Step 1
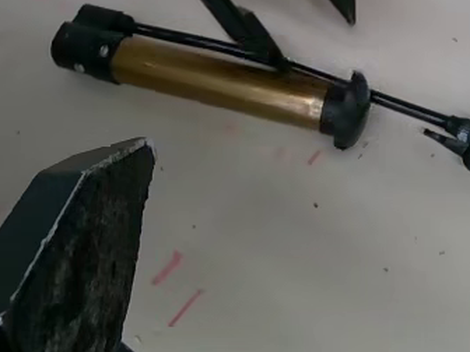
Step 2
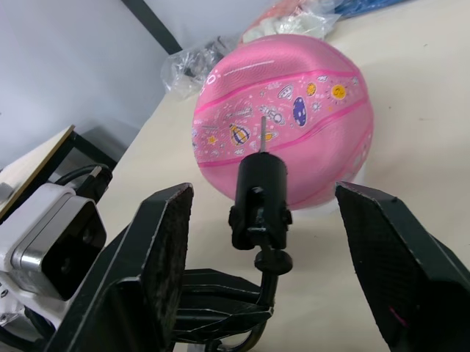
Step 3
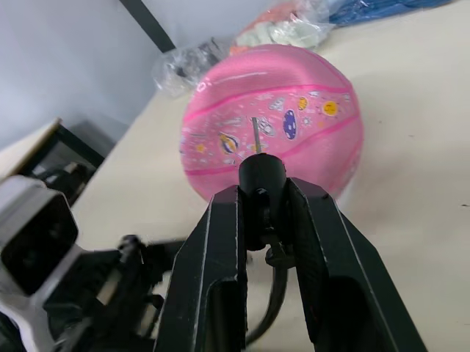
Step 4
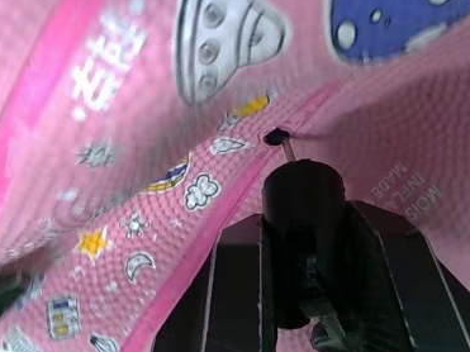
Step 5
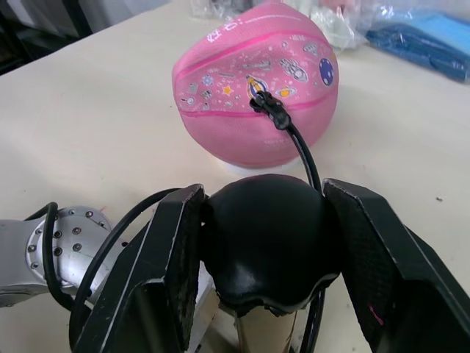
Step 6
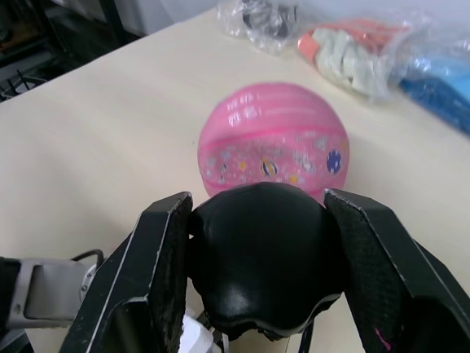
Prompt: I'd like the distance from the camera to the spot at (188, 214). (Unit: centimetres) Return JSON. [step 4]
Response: {"result_cm": 12.0}

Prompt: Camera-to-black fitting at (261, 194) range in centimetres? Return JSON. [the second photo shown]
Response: {"result_cm": 9.8}

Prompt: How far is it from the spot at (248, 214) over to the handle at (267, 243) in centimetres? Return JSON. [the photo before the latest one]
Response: {"result_cm": 1.1}

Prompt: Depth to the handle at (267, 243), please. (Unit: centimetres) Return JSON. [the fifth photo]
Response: {"result_cm": 7.5}

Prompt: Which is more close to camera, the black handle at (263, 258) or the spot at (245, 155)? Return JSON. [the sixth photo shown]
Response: {"result": "black handle at (263, 258)"}

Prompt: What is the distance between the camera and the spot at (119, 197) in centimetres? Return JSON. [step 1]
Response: {"result_cm": 8.7}

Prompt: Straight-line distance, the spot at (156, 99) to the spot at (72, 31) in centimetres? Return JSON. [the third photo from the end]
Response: {"result_cm": 1.3}

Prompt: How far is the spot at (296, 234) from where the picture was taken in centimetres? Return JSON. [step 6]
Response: {"result_cm": 7.9}

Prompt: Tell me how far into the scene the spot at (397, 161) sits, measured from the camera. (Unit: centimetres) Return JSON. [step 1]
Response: {"result_cm": 29.6}

